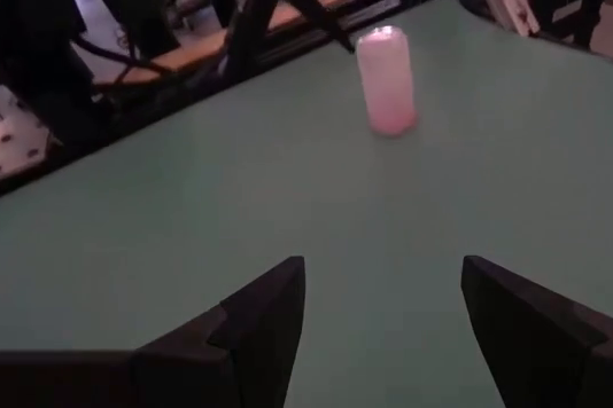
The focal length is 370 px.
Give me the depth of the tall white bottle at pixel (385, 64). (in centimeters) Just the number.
24.6
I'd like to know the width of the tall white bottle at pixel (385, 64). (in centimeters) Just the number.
3.4
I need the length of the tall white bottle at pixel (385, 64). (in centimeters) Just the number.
7.3
